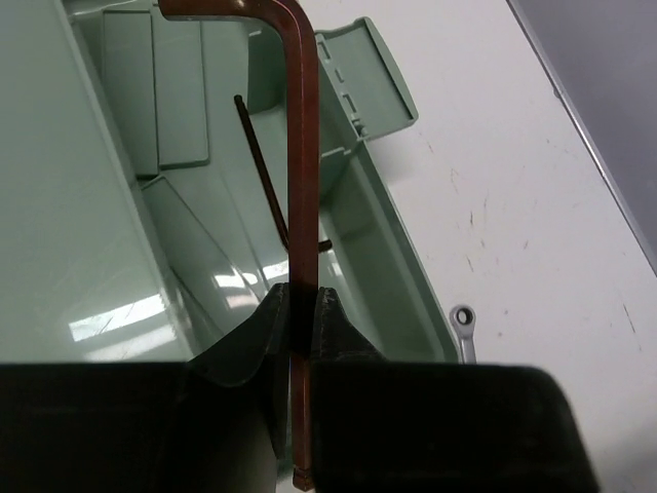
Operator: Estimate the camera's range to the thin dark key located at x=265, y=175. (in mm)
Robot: 356 mm
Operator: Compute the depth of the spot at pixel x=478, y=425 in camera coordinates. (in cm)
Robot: 3.1 cm
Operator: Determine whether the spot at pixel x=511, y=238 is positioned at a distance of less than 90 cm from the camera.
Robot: yep
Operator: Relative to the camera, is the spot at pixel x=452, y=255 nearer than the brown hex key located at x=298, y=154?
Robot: nope
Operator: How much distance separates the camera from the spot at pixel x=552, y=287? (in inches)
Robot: 15.2 in
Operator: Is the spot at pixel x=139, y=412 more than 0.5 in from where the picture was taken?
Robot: yep
